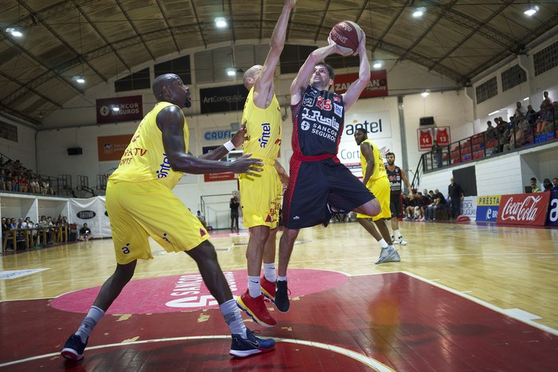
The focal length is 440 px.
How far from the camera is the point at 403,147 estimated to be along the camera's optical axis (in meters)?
27.4

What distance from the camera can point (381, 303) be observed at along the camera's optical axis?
12.7 feet

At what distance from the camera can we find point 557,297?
3.68 meters

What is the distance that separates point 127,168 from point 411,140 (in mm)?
26526

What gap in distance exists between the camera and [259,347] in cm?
273

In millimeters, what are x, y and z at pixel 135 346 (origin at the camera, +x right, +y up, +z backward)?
(-989, -1107, -3033)

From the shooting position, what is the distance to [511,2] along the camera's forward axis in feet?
59.3

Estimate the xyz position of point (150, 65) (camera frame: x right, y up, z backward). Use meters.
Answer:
(-8.29, 7.75, -28.25)

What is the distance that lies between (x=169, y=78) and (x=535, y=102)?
2202cm

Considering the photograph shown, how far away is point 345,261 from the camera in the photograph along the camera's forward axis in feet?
23.1

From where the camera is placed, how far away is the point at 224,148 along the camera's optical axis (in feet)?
11.3

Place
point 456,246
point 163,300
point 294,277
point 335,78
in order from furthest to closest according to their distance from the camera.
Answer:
point 335,78 → point 456,246 → point 294,277 → point 163,300

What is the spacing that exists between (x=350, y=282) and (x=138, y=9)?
67.9 feet

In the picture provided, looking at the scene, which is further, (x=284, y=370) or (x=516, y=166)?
(x=516, y=166)

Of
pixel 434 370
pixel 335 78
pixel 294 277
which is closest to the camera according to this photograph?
pixel 434 370

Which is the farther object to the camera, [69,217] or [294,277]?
[69,217]

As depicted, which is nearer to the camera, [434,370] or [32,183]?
[434,370]

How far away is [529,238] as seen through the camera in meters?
8.93

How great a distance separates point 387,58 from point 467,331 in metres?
26.7

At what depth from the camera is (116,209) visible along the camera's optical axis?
290 centimetres

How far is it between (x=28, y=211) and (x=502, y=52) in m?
24.5

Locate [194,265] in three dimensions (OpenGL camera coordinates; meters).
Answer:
(-1.52, -1.43, -7.88)

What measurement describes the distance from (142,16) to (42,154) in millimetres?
12386
